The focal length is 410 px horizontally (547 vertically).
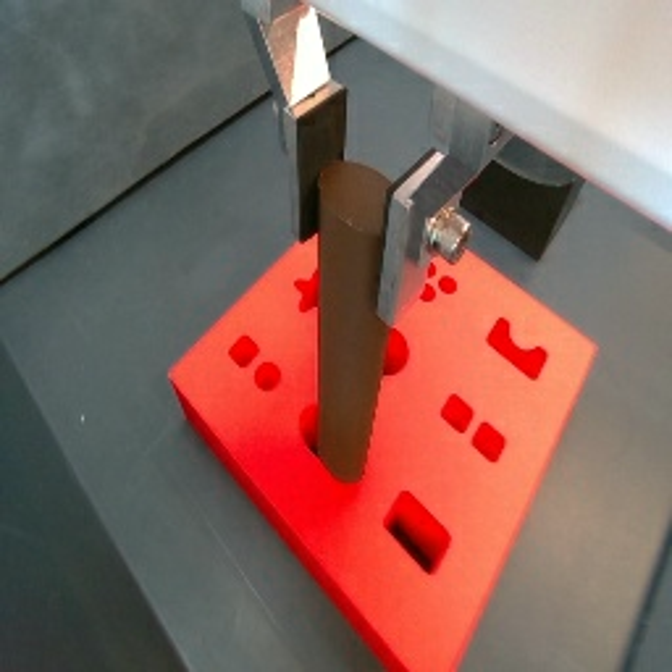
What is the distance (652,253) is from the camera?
42.4 cm

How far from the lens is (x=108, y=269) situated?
0.402 metres

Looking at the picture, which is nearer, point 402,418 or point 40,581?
point 40,581

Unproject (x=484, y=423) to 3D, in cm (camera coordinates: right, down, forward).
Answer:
(10.7, 4.4, 28.1)

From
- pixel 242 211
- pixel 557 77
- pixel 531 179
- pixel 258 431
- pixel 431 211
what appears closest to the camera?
pixel 557 77

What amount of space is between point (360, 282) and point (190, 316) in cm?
27.3

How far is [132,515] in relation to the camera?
0.296 metres

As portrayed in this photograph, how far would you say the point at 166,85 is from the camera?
1.518 ft

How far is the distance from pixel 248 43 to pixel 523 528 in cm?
50.2

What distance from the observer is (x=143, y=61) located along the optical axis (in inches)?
17.62

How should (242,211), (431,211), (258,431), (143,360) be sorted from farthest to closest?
(242,211) > (143,360) > (258,431) > (431,211)

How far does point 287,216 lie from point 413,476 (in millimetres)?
260

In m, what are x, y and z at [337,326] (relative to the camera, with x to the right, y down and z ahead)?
(0.004, -0.004, 0.162)

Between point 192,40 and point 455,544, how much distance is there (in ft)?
1.586

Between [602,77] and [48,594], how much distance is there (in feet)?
0.870

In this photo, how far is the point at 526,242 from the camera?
41.6cm

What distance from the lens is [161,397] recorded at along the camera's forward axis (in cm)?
34.0

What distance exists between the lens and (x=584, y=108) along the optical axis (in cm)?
6.0

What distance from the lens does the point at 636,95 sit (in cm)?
5.6

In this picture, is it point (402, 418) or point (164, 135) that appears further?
point (164, 135)

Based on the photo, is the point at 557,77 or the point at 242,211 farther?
the point at 242,211

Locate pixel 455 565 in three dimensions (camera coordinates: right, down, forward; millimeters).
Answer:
(74, 99, 238)

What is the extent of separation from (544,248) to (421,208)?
35.8 cm
